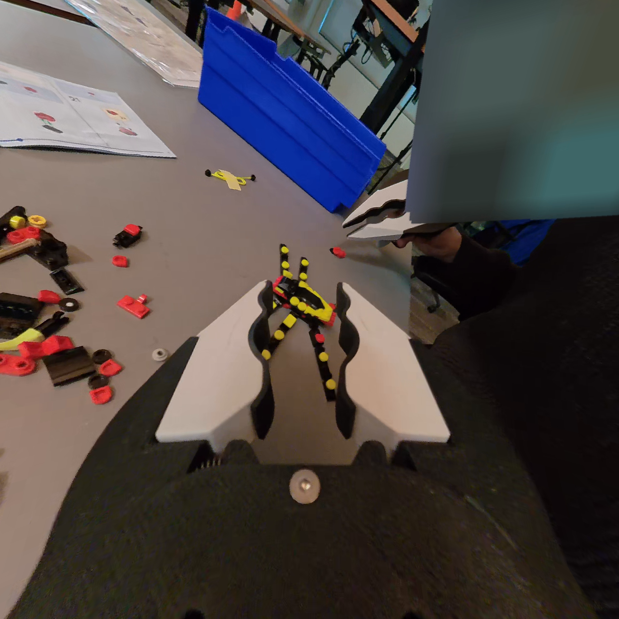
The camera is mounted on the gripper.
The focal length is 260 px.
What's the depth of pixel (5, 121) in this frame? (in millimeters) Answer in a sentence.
The estimated depth of pixel (5, 121) from the camera is 189mm.
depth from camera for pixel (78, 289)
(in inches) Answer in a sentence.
Seen from the camera, pixel (78, 289) lies at a depth of 6.0in.
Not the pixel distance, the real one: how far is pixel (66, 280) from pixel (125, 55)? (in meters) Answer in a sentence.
distance from pixel (66, 280) to pixel (125, 55) is roughly 0.401m
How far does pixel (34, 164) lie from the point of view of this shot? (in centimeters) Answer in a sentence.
Measured from the camera, pixel (34, 164) is 18.5cm away.
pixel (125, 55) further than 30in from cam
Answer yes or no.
No
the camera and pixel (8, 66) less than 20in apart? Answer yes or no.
Yes
